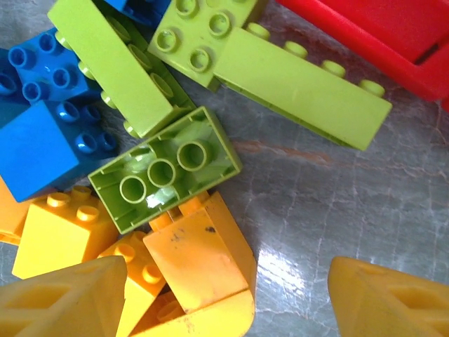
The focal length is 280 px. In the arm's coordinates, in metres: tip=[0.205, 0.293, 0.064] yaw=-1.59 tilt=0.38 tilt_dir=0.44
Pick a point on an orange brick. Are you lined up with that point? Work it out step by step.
Orange brick: pixel (200, 255)
Spot straight below the gripper: (238, 240)
Error right in the picture ≈ -0.015 m
Error up in the picture ≈ -0.004 m
Picture right, in the arm's axes = (cos(yaw), sin(yaw)) = (cos(-1.59), sin(-1.59)) = (-0.019, -1.000)
Picture up, in the arm's axes = (-sin(yaw), cos(yaw)) = (1.000, -0.019)
Move = error right * picture right + error up * picture up = -0.015 * (-0.019, -1.000) + (-0.004) * (1.000, -0.019) = (-0.004, 0.015) m
New position = tip + move = (0.205, 0.293) + (-0.004, 0.015) = (0.201, 0.308) m
Distance to move = sqrt((-0.004)^2 + 0.015^2) = 0.016 m
Lined up (within 0.02 m)? 0.016 < 0.02, so yes
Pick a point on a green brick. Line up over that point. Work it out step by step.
Green brick: pixel (168, 173)
Spot straight below the gripper: (238, 240)
Error right in the picture ≈ -0.035 m
Error up in the picture ≈ 0.028 m
Picture right, in the arm's axes = (cos(yaw), sin(yaw)) = (cos(-1.59), sin(-1.59)) = (-0.019, -1.000)
Picture up, in the arm's axes = (-sin(yaw), cos(yaw)) = (1.000, -0.019)
Move = error right * picture right + error up * picture up = -0.035 * (-0.019, -1.000) + 0.028 * (1.000, -0.019) = (0.029, 0.034) m
New position = tip + move = (0.205, 0.293) + (0.029, 0.034) = (0.234, 0.327) m
Distance to move = sqrt(0.029^2 + 0.034^2) = 0.045 m
Lined up already (within 0.02 m)? 0.045 >= 0.02, so no
